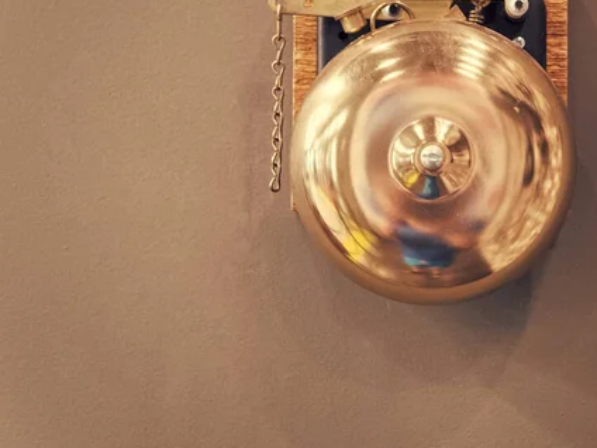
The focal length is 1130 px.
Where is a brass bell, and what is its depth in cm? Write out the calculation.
Pixel: (432, 159)
Endpoints: (334, 261), (531, 58)
Size in the image = √((531 - 334)² + (261 - 58)²) = 283 px
Real size ≈ 14.8 cm
Depth = focal length · real size / size in the image = 1130 · 14.8 / 283 = 59.1 cm
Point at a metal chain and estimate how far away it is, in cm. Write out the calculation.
Pixel: (278, 102)
Endpoints: (276, 192), (279, 2)
Size in the image = √((279 - 276)² + (192 - 2)²) = 190 px
Real size ≈ 11.0 cm
Depth = focal length · real size / size in the image = 1130 · 11.0 / 190 = 65.4 cm
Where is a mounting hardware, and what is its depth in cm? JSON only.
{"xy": [410, 6], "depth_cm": 64.2}
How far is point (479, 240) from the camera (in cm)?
58.6
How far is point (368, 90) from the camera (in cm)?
59.1
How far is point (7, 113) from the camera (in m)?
0.68
